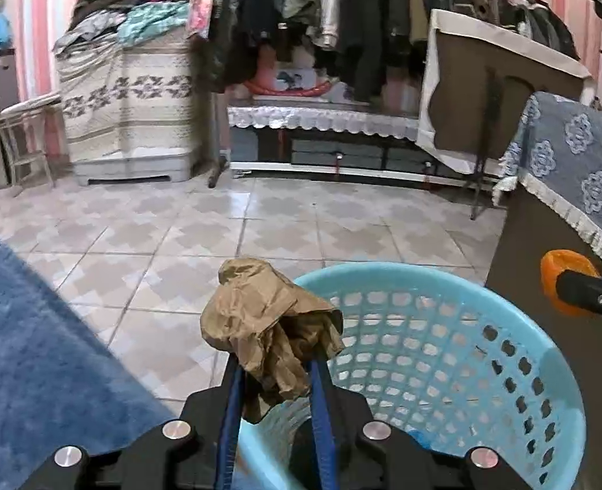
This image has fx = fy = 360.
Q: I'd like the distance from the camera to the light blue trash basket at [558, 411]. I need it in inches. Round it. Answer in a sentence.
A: From the lens, the light blue trash basket at [558, 411] is about 8 in away.
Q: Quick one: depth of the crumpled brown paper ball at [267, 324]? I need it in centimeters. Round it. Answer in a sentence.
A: In this image, the depth of the crumpled brown paper ball at [267, 324] is roughly 11 cm.
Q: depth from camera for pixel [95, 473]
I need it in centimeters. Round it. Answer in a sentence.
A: Seen from the camera, pixel [95, 473] lies at a depth of 5 cm.
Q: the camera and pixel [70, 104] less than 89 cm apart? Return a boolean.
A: false
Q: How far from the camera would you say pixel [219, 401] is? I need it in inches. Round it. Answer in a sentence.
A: Seen from the camera, pixel [219, 401] lies at a depth of 3 in.
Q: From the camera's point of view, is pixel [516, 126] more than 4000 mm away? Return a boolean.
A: false
